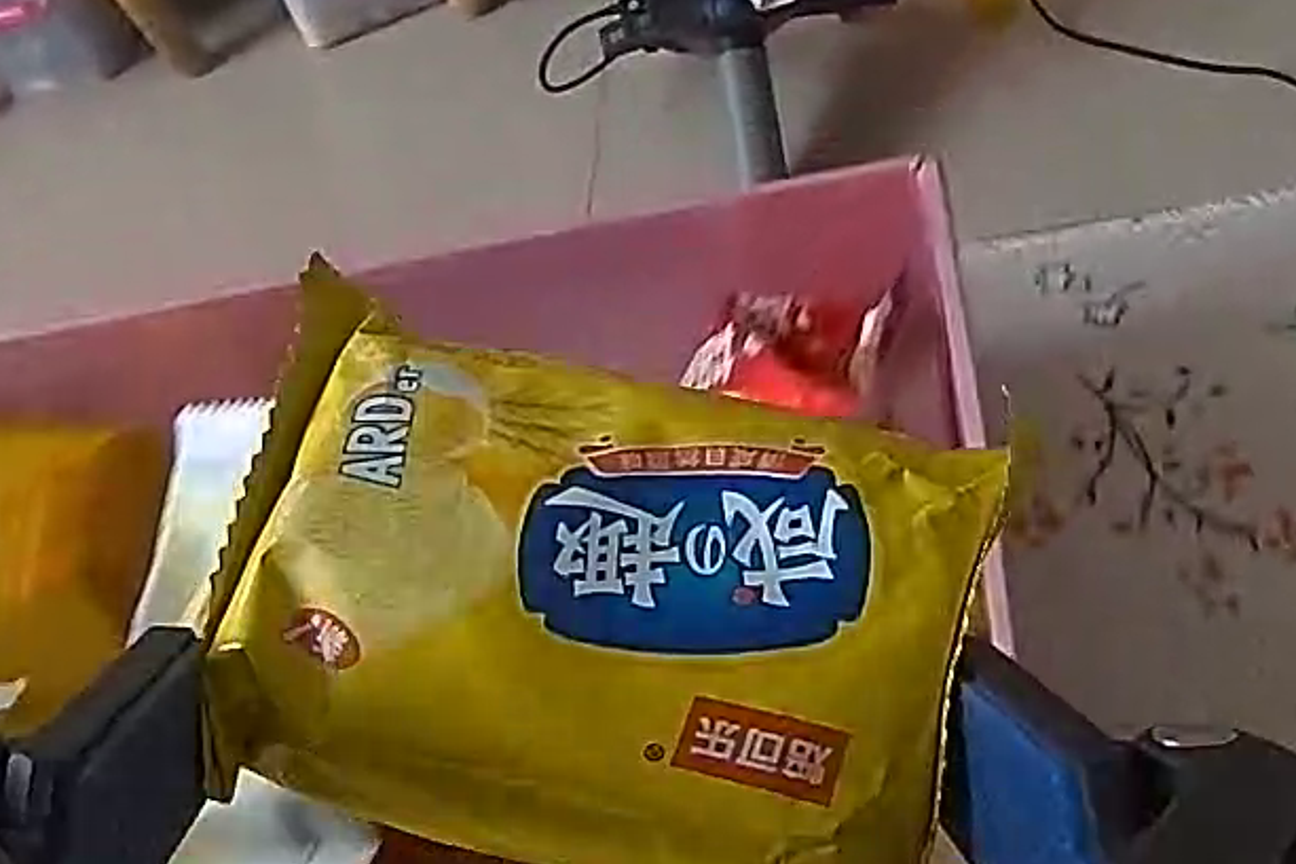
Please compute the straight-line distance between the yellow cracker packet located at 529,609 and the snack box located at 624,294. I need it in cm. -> The yellow cracker packet located at 529,609 and the snack box located at 624,294 sit about 17.3 cm from each other.
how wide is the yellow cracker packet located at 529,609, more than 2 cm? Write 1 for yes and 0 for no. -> 1
